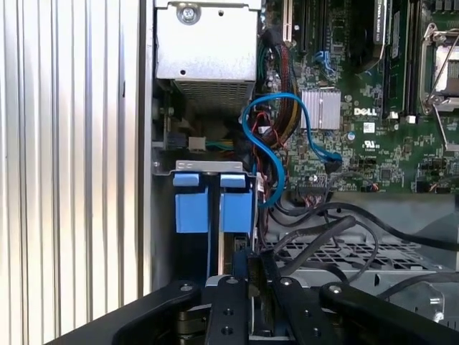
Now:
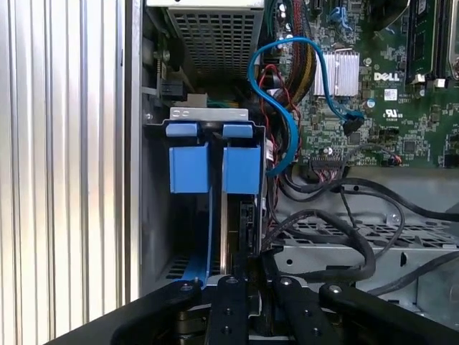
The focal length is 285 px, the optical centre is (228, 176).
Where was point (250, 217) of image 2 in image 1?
[243, 249]
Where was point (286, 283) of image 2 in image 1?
on the gripper
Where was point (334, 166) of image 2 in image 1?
[318, 192]
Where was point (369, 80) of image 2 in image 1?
[350, 115]
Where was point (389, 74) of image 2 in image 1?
[368, 109]
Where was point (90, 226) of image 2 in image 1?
[94, 247]
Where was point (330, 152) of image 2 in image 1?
[315, 179]
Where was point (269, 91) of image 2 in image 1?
[260, 129]
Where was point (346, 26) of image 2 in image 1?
[328, 68]
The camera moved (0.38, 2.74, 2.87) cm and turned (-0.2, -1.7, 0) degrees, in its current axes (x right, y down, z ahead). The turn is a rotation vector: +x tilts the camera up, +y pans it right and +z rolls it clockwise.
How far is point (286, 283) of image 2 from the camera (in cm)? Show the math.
Same point in image 1: it moves with the camera, so can't triangulate
Estimated depth ≈ 10.8 cm
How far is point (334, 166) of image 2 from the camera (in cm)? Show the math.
Same point in image 1: (318, 192)
Lens distortion: small
With the camera's turn undone = (318, 192) rotated by (0.2, 1.7, 0) degrees = (327, 191)
Shift in y = 191 − 166 = 25 px
Pixels from centre = 191 − 176 = 15 px
Depth = (focal length × move down − pixels from centre × move ahead) / shift = (285 × 2.74 − 15 × 2.87) / 25 = (780.9 − 43.05) / 25 = 737.85 / 25 = 29.5 cm
